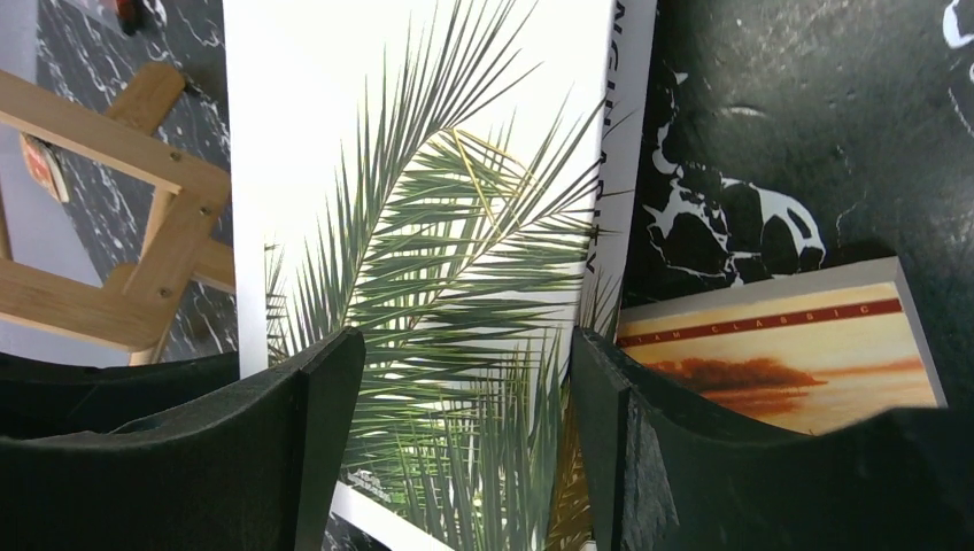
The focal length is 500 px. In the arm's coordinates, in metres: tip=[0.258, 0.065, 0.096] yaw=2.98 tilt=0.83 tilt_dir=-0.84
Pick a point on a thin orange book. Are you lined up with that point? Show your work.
Thin orange book: pixel (799, 349)
Where the gripper would land if lowered vertically: (489, 323)
Error right in the picture: about 0.080 m
Error up in the picture: about -0.003 m
Picture right, in the arm's axes = (cos(yaw), sin(yaw)) = (cos(2.98), sin(2.98)) = (-0.987, 0.161)
Picture up, in the arm's axes = (-sin(yaw), cos(yaw)) = (-0.161, -0.987)
Move = error right * picture right + error up * picture up = 0.080 * (-0.987, 0.161) + (-0.003) * (-0.161, -0.987) = (-0.078, 0.016) m
Goal = tip + move = (0.258, 0.065) + (-0.078, 0.016) = (0.180, 0.081) m
Length of the move = sqrt((-0.078)^2 + 0.016^2) = 0.080 m
Lined up (within 0.02 m)? 0.080 >= 0.02, so no
